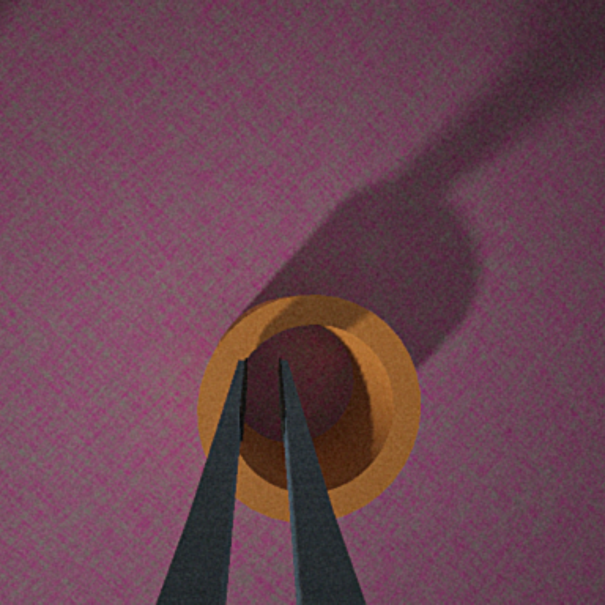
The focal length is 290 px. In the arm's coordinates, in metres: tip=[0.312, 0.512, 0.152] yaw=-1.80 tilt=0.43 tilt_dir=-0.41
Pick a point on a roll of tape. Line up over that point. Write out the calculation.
Roll of tape: at (358, 432)
Where the gripper would land: (255, 350)
Error right in the picture ~ 0.055 m
Error up in the picture ~ -0.041 m
Picture right, in the arm's axes = (cos(yaw), sin(yaw)) = (cos(-1.80), sin(-1.80)) = (-0.227, -0.974)
Picture up, in the arm's axes = (-sin(yaw), cos(yaw)) = (0.974, -0.227)
Move = error right * picture right + error up * picture up = 0.055 * (-0.227, -0.974) + (-0.041) * (0.974, -0.227) = (-0.052, -0.044) m
Target = tip + move = (0.312, 0.512) + (-0.052, -0.044) = (0.260, 0.468) m
Length of the move = sqrt((-0.052)**2 + (-0.044)**2) = 0.068 m
Lined up before the move (within 0.02 m)? 0.068 >= 0.02, so no
